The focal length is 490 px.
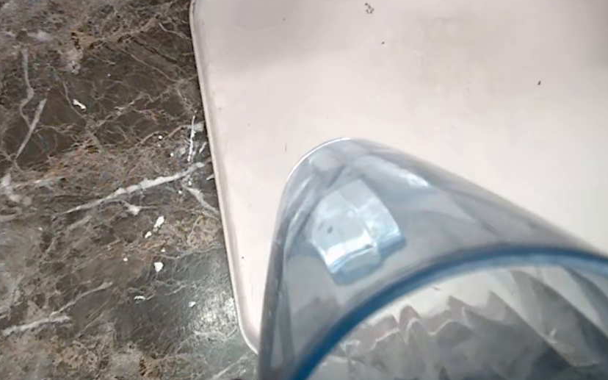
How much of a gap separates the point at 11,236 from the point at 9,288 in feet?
0.12

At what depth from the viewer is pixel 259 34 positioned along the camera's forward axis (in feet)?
1.11

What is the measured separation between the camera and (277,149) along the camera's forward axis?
356 mm

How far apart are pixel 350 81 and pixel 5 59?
24.0 centimetres

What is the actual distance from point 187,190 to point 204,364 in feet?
0.40

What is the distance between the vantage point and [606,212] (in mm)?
412

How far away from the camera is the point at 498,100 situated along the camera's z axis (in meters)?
0.38

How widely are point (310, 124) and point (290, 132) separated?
0.02 metres

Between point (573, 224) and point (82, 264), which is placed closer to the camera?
point (82, 264)

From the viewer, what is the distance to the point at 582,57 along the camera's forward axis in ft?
1.26

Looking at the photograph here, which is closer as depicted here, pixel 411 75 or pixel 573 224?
pixel 411 75

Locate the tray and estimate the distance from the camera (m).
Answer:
(485, 62), 0.371 m

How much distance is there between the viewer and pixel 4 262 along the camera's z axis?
1.114 ft

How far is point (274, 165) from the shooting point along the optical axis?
14.08 inches

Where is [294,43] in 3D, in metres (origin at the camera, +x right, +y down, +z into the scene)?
(-0.008, -0.099, 0.343)

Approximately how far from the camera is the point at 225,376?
1.262 feet

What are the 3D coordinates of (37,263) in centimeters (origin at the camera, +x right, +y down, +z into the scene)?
(-18.9, 4.7, 34.4)

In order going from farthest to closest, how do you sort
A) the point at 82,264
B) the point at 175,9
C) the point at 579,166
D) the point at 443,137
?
the point at 579,166 → the point at 443,137 → the point at 82,264 → the point at 175,9
